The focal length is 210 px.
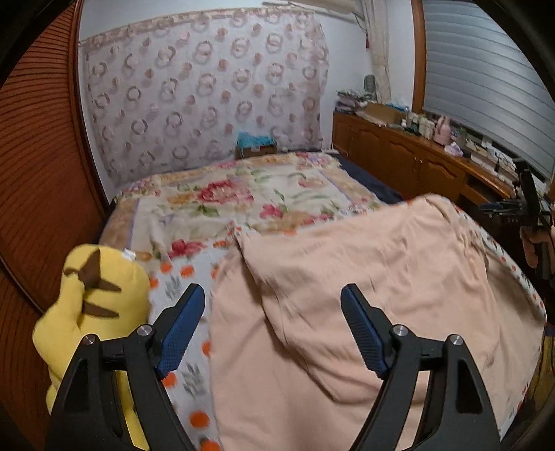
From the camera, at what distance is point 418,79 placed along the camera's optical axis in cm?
118.8

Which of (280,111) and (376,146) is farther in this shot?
(280,111)

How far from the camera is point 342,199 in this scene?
92.5cm

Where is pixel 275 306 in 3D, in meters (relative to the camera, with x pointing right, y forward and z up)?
(0.004, 0.219, -0.077)

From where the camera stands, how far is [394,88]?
147.2 cm

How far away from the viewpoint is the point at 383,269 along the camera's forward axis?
255 millimetres

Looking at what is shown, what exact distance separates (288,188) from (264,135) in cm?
110.7

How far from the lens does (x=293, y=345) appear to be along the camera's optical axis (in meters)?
0.184

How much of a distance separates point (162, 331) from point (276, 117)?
80.61 inches

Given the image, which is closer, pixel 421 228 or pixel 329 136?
pixel 421 228

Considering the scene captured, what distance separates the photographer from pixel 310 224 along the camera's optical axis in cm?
76.6

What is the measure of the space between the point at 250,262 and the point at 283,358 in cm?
12.4

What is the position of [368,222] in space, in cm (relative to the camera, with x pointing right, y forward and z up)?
(15.9, 33.0, 1.8)

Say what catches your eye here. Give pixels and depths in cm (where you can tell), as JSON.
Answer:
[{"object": "peach garment", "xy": [364, 284], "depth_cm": 23.9}, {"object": "slatted wooden door", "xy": [38, 156]}, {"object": "yellow plush toy", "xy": [94, 302], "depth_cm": 29.2}, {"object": "patterned hanging", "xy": [208, 94], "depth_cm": 147.7}, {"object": "floral blanket", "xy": [243, 194], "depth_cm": 96.3}]

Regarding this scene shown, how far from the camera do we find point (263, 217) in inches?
31.91

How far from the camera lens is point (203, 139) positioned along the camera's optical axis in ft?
5.589

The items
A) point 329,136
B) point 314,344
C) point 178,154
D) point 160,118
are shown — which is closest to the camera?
point 314,344

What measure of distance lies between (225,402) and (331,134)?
238.6cm
